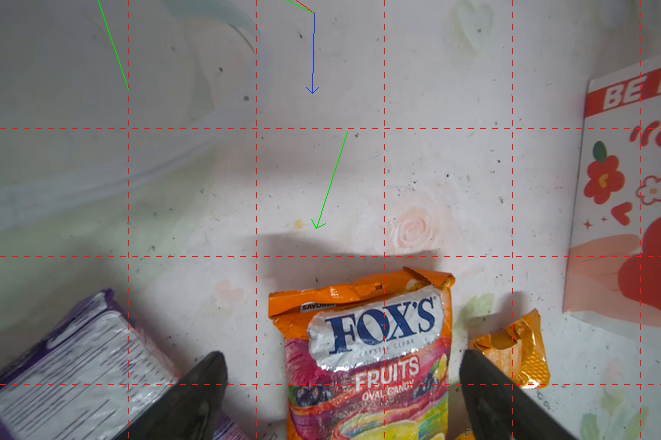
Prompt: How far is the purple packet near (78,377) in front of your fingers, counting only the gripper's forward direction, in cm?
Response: 1.9 centimetres

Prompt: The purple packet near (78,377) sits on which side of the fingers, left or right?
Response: left

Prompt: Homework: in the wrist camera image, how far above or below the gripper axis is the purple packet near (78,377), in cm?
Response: down: 3.0 centimetres

